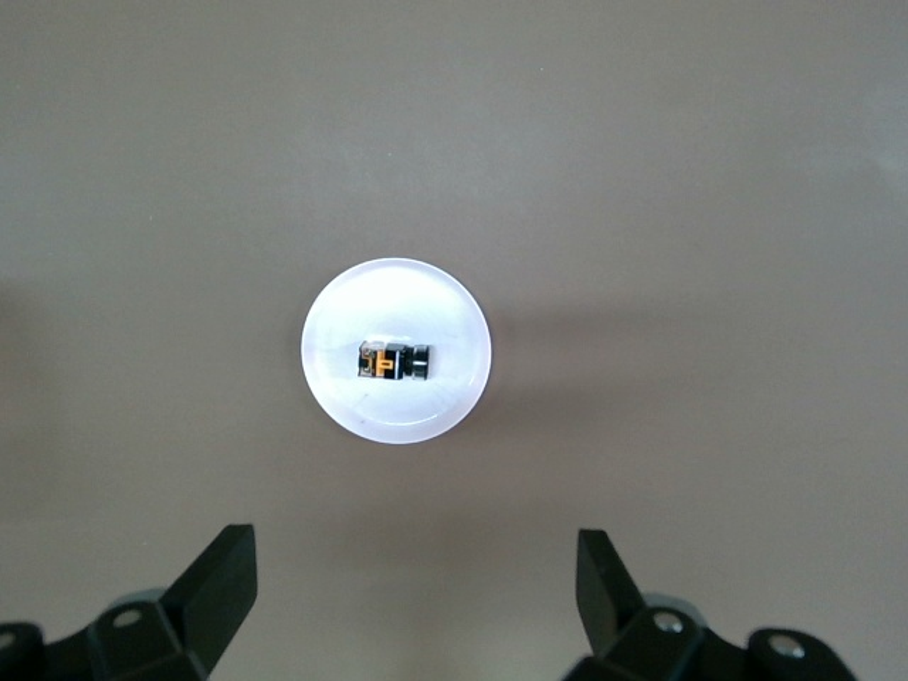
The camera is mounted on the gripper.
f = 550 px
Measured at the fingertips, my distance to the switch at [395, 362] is 36 cm.
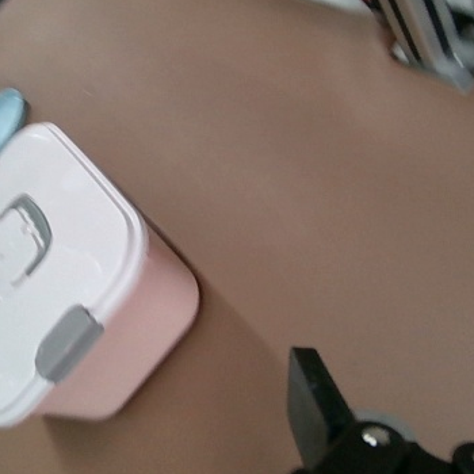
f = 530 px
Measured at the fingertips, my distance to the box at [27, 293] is 37 cm.
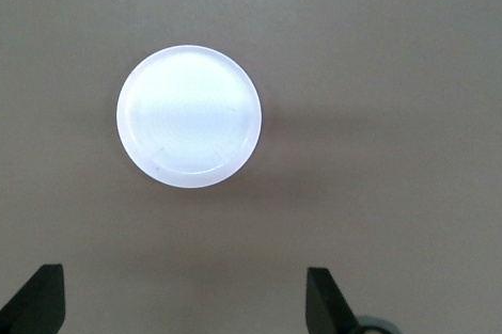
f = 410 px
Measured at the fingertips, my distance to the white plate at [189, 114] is 39 cm.
